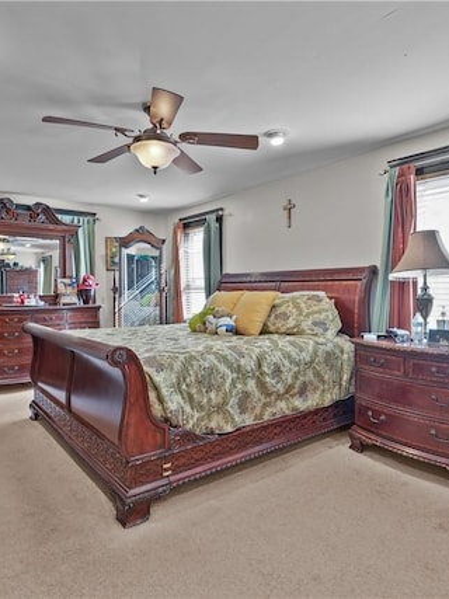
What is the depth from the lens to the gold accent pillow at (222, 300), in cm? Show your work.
Edges: (204, 307), (244, 291)
Physical size across the view ~ 43.7 cm
Size in the image = sqrt((244 - 204)**2 + (307 - 291)**2) = 43 px
Focal length ~ 390 px
Distance = focal length * physical size / size in the image = 390 * 43.7 / 43 = 396.3 cm
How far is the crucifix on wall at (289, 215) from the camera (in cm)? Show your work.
Edges: (291, 199), (286, 227)
Physical size across the view ~ 32.0 cm
Size in the image = sqrt((291 - 286)**2 + (227 - 199)**2) = 28 px
Distance = focal length * physical size / size in the image = 390 * 32.0 / 28 = 445.7 cm
